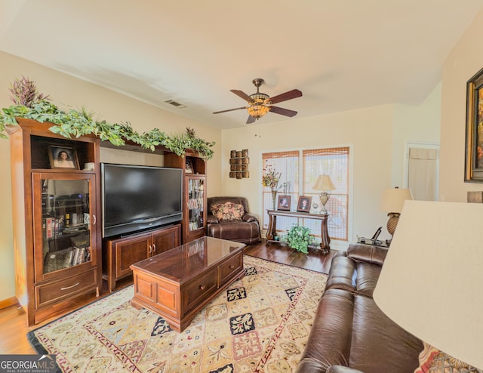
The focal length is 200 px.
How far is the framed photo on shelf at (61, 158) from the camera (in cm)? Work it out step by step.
Edges: (48, 157), (77, 157)
Physical size ≈ 32.7 cm
Size in the image = 77 - 48 = 29 px
Depth = focal length * physical size / size in the image = 200 * 32.7 / 29 = 225.5 cm
